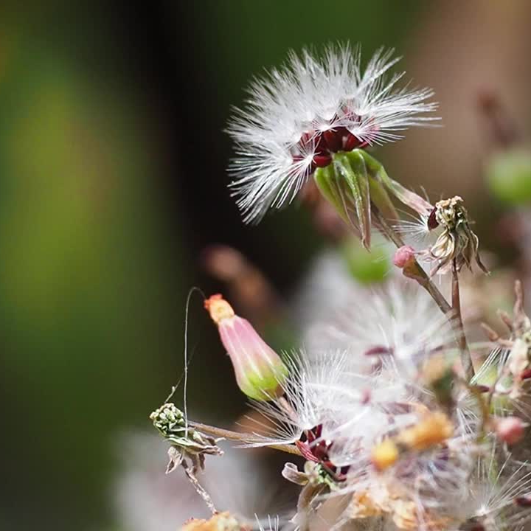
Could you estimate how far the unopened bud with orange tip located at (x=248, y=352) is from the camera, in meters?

Around 0.115 m

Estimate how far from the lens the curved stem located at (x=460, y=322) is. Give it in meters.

Around 0.114 m

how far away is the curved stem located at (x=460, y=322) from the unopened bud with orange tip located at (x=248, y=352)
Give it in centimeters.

Around 1.6 cm

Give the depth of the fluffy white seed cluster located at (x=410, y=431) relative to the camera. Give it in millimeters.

Around 109 mm

